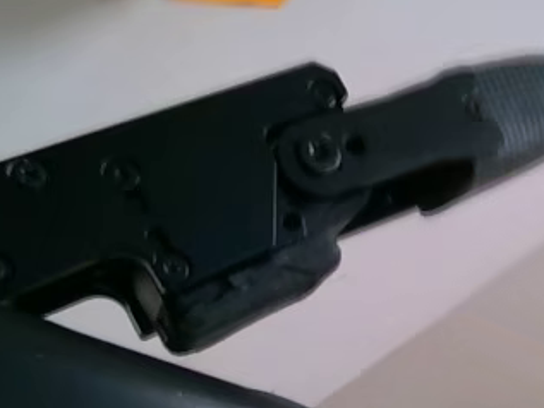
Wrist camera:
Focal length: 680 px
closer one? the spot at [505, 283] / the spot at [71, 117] spot at [71, 117]
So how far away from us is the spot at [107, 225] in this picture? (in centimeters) 8.2
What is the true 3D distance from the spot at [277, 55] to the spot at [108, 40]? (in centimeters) 8.0
